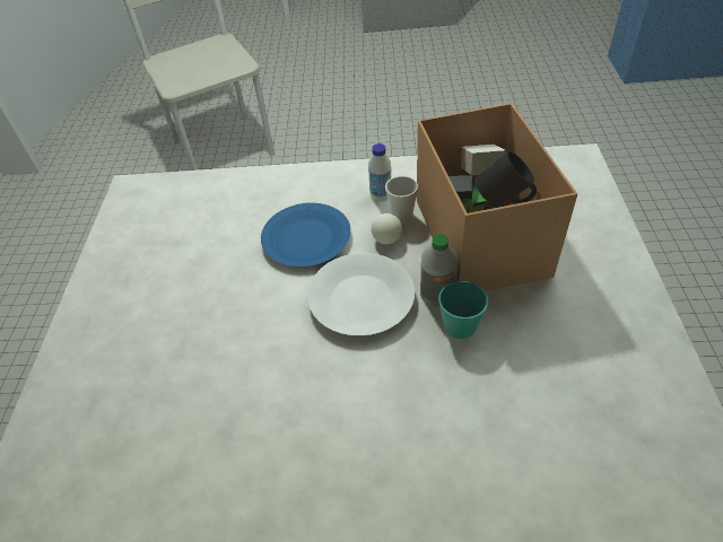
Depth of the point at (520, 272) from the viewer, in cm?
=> 115.2 cm
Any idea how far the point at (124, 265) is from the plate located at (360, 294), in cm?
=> 54.6 cm
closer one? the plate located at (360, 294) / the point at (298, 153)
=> The plate located at (360, 294)
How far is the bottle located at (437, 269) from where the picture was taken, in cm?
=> 107.4 cm
